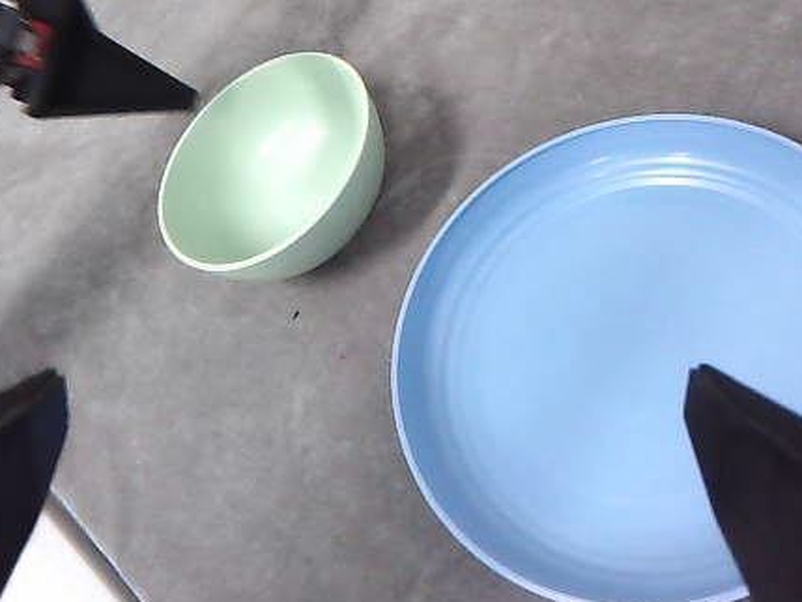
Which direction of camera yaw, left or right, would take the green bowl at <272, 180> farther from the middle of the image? Right.
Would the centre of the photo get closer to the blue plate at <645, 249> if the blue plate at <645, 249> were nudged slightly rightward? No.
